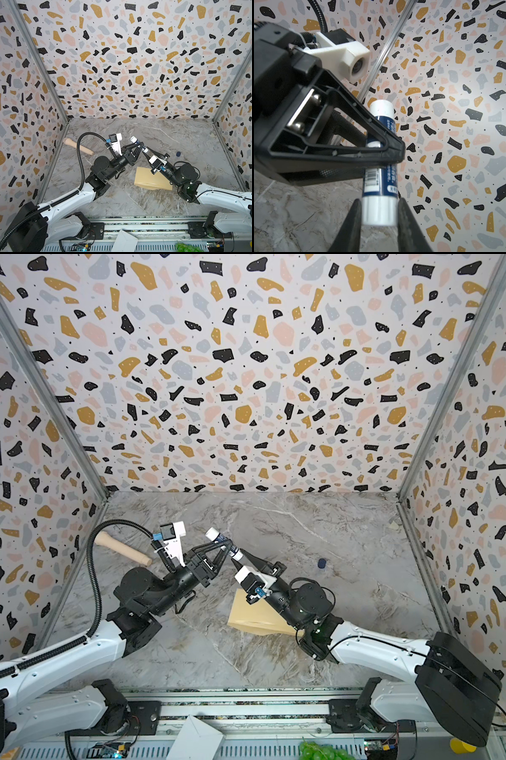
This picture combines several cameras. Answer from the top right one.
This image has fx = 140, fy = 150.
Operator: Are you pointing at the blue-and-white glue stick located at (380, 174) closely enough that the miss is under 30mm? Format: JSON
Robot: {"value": true}
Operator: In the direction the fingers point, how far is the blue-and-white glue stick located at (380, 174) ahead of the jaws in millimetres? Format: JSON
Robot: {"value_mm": 8}
